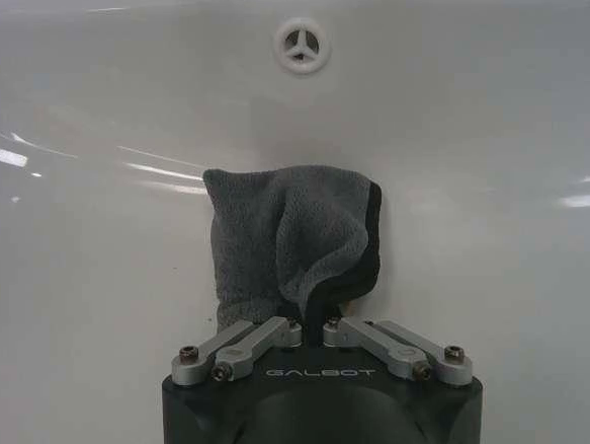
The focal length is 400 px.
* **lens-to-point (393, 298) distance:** 22.6 cm
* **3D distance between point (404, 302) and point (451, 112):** 10.9 cm
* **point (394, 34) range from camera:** 20.2 cm
